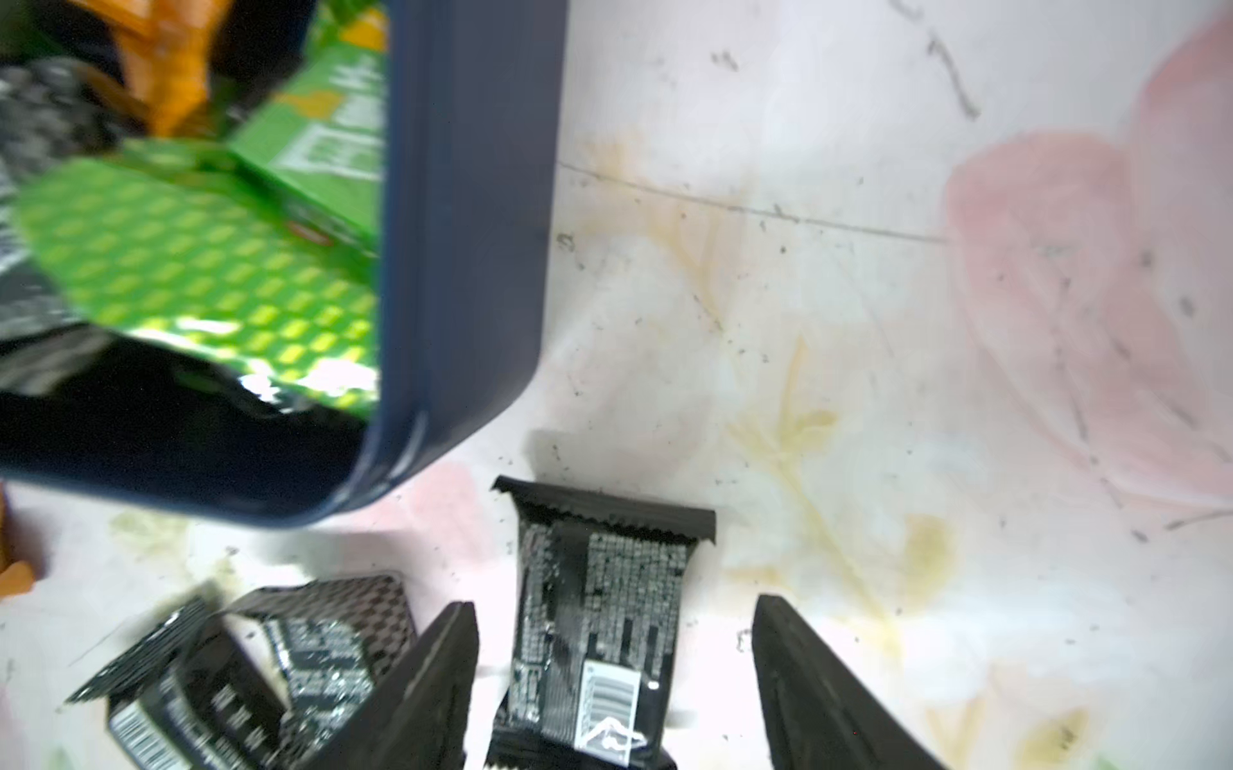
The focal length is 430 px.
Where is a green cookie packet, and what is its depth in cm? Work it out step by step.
Pixel: (169, 252)
Opposite edges: (174, 349), (248, 184)
Apparent span = sqrt((248 - 174)**2 + (349 - 184)**2) = 181 px
Real span ~ 2.7 cm
Distance = focal length * real span / apparent span = 430 * 2.7 / 181 = 6.4 cm
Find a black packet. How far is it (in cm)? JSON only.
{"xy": [605, 549], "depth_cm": 10.5}
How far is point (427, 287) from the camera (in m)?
0.056
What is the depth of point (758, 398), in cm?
10.8
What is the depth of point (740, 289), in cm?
10.4
